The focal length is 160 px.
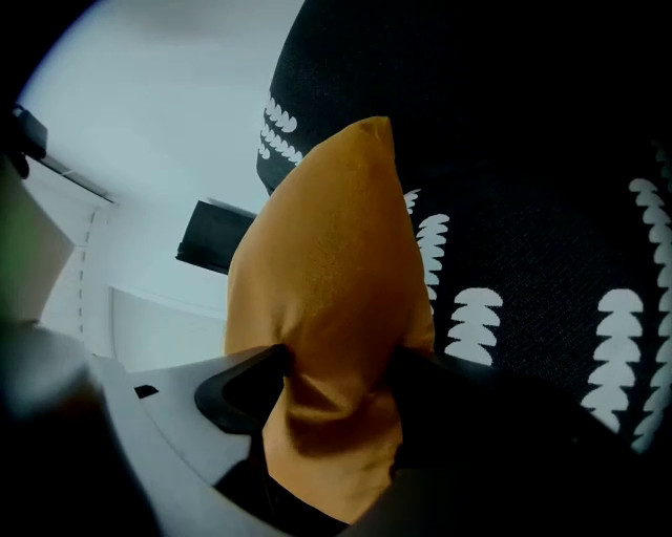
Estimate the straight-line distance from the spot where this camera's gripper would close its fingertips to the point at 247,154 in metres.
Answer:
0.606

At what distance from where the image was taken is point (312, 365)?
3.14 inches

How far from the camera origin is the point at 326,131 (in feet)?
0.666

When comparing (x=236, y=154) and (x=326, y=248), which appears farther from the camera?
(x=236, y=154)

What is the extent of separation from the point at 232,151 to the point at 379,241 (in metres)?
0.620

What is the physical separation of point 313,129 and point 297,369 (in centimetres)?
31.8

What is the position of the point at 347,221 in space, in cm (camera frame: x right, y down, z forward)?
(0.5, -2.5, 7.8)

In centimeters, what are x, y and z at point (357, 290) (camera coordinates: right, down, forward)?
(1.0, 0.9, 7.6)

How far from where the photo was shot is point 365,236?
0.077 m

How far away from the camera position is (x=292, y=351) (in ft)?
0.284

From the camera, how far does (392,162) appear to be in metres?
0.089

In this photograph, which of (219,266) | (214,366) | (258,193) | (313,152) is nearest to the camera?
(214,366)

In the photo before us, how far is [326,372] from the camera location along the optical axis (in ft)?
0.255

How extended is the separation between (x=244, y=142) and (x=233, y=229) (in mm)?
649

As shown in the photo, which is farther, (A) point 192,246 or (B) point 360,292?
(A) point 192,246

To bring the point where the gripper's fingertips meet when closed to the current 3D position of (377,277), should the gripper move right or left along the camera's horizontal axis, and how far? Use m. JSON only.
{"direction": "right", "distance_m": 0.027}

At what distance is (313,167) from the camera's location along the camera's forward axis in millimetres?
90

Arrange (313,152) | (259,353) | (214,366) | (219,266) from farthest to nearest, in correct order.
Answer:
(219,266), (313,152), (259,353), (214,366)

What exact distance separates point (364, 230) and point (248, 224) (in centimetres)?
105.2

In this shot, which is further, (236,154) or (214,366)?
(236,154)

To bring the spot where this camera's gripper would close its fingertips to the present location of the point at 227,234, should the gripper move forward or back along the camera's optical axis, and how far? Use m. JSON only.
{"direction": "forward", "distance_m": 0.745}

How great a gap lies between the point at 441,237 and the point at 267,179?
0.483m

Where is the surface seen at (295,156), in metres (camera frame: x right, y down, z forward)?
(-0.087, -0.238, 0.282)

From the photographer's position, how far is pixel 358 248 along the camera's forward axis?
0.077 m

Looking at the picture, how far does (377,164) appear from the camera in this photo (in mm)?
81

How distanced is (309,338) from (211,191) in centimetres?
102.2

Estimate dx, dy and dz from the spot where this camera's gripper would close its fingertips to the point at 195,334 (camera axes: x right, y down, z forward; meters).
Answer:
(-1.643, 0.683, 1.302)
